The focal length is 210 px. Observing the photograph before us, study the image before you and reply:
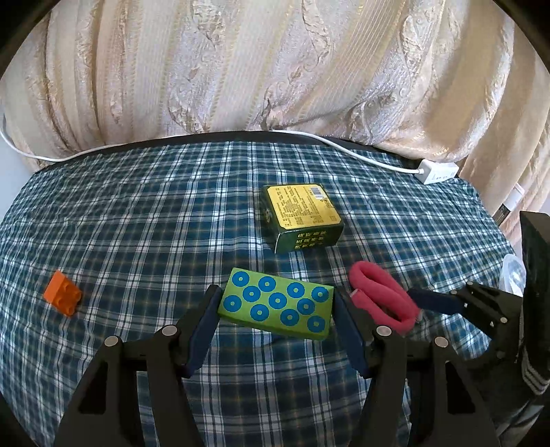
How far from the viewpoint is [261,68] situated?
0.877 ft

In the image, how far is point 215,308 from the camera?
0.335 feet

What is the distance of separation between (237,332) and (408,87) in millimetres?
404

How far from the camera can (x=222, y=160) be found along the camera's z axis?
0.969 feet

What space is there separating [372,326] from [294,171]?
9.66 inches

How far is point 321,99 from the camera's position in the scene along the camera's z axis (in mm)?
304

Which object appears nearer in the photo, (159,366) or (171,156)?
(159,366)

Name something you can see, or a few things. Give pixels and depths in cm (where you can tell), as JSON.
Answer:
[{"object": "orange toy brick", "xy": [62, 297]}, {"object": "white power strip", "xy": [438, 171], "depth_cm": 32.9}, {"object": "blue plaid cloth", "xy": [144, 220], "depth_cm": 20.5}]

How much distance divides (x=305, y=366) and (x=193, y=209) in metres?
0.192

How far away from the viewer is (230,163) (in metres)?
0.289

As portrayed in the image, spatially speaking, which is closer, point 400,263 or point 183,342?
point 183,342

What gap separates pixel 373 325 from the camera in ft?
0.256

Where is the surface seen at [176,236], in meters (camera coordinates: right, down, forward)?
(-0.100, 0.003, 0.197)

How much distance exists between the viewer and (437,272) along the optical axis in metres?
0.199

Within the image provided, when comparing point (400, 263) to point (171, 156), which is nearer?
point (400, 263)

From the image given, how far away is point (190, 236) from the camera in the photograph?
19.9 cm

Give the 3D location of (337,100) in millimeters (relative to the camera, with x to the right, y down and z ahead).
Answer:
(104, -224, 296)

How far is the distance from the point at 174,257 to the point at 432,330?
0.264 metres
